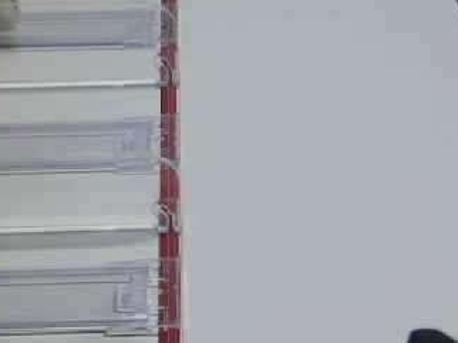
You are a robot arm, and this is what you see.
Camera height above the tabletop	28.7 cm
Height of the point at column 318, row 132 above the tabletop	0.0 cm
